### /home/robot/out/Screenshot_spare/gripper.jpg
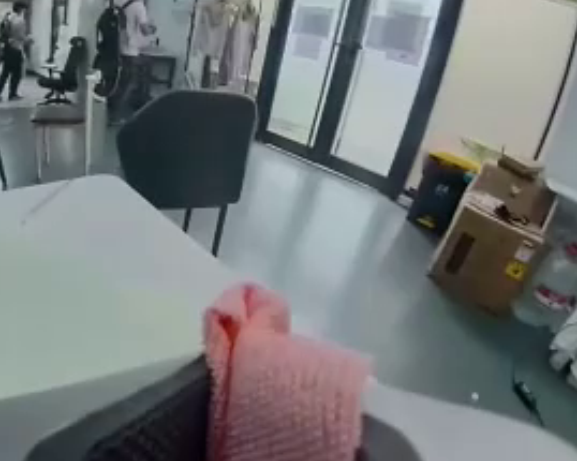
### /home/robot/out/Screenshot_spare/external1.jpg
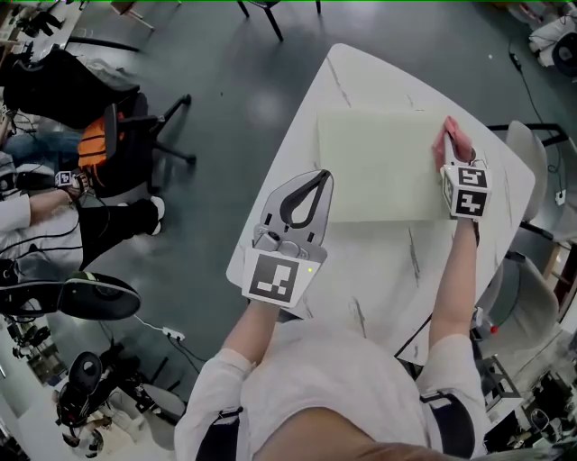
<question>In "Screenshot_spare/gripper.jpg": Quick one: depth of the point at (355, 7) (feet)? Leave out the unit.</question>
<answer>8.3</answer>
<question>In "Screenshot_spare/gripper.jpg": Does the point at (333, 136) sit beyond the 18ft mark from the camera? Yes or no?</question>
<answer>No</answer>
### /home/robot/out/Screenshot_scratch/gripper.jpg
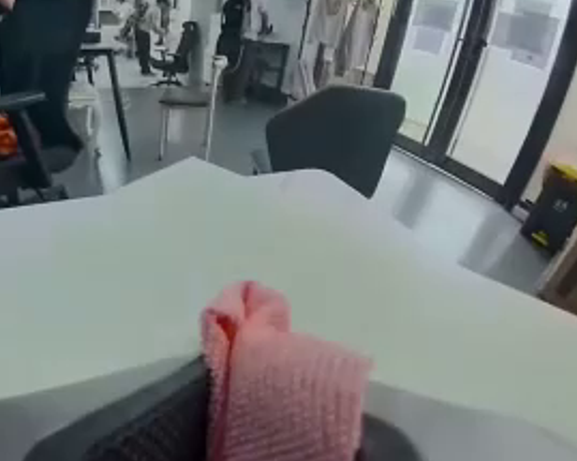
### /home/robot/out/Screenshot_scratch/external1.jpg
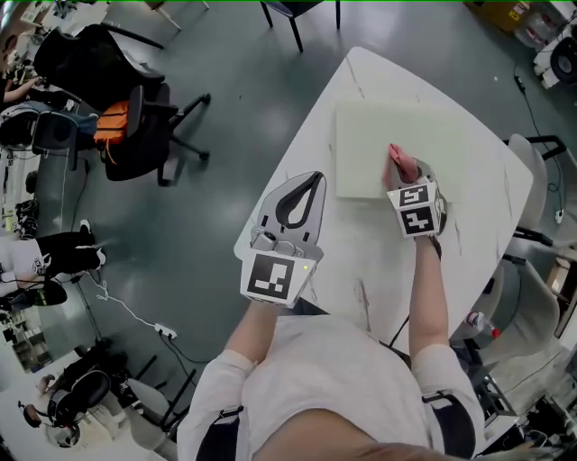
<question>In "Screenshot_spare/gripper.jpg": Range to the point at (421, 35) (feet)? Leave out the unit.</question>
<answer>7.8</answer>
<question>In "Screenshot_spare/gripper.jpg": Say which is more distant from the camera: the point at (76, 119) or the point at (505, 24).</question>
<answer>point at (505, 24)</answer>
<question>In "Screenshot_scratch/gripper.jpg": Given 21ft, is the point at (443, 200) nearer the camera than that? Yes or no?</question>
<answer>Yes</answer>
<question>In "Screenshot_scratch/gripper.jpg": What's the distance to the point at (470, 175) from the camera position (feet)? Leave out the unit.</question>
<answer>9.2</answer>
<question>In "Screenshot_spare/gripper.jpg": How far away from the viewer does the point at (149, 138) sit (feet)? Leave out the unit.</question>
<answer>2.6</answer>
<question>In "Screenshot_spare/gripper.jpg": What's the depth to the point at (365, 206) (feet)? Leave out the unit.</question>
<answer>8.8</answer>
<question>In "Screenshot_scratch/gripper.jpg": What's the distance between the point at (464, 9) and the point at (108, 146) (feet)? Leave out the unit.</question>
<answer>10.5</answer>
